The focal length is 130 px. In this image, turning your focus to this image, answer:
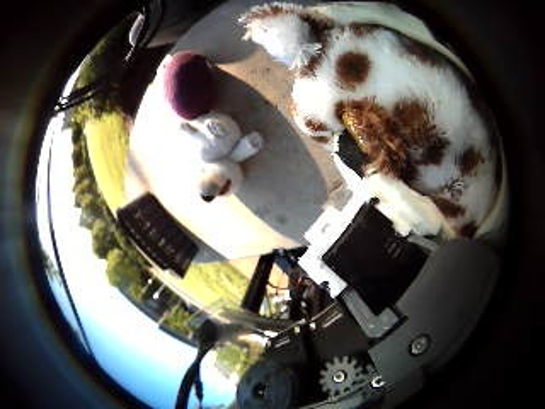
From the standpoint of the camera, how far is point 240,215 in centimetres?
29.7

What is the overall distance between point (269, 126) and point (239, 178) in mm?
91

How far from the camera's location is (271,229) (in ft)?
0.98

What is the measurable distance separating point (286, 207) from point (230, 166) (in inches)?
5.18

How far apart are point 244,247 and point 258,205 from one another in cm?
17.8

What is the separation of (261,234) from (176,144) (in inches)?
11.70

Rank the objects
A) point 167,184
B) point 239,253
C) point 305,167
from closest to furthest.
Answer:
point 305,167
point 167,184
point 239,253

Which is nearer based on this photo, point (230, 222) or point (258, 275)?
point (230, 222)

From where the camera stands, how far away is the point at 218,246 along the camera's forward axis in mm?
410

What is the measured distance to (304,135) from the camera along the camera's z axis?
17.3 cm

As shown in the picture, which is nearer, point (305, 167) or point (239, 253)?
point (305, 167)

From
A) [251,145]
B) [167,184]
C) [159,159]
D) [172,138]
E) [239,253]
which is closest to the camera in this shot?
[251,145]

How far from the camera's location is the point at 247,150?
0.547 feet

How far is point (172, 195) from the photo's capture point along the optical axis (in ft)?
1.07

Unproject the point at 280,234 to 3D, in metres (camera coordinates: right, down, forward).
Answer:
(0.022, 0.078, 0.302)

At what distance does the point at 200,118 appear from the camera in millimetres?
147

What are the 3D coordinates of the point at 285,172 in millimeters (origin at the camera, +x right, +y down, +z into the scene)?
(24, -48, 214)

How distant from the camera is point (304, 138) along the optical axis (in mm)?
176

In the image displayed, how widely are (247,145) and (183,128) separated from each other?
0.300 feet

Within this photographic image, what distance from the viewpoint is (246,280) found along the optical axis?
1809 mm

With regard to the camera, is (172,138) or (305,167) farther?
(172,138)

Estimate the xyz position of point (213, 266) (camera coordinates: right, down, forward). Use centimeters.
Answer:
(-92.1, 105.0, 184.2)

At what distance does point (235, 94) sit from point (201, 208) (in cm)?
27.9
